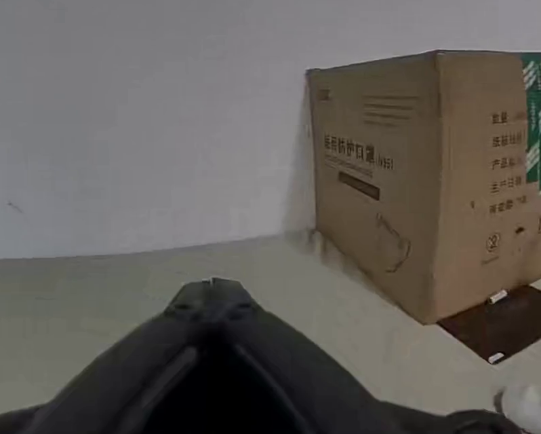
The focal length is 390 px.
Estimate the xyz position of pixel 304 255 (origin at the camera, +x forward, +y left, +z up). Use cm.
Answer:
(106.8, -9.3, -10.6)

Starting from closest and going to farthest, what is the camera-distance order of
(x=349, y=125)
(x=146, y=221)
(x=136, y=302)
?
(x=136, y=302), (x=349, y=125), (x=146, y=221)

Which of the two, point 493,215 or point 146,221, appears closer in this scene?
point 493,215

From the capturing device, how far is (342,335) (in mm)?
709

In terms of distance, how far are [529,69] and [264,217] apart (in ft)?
2.759

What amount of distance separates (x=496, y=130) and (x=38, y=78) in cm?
113.3

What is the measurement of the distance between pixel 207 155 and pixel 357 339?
2.217ft

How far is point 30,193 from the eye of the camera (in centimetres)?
98.8

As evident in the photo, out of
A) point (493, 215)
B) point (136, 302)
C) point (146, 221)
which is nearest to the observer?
point (493, 215)

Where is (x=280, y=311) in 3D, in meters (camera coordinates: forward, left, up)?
(0.799, -0.024, -0.197)

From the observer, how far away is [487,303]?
736 mm

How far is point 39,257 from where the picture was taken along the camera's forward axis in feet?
3.441

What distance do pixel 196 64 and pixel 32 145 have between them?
54.0 centimetres

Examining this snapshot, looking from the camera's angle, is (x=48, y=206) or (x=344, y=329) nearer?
(x=344, y=329)

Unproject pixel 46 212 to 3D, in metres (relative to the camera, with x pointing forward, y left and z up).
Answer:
(1.017, 0.658, -0.011)

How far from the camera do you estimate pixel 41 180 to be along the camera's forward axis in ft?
3.237

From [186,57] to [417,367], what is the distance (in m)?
0.945

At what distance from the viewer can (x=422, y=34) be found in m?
1.182

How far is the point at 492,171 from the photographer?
2.124ft

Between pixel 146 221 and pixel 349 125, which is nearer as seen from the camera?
pixel 349 125

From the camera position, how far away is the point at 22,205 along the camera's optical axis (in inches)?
38.98

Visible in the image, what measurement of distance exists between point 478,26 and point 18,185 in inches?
67.40

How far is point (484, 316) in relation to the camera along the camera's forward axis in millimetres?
698
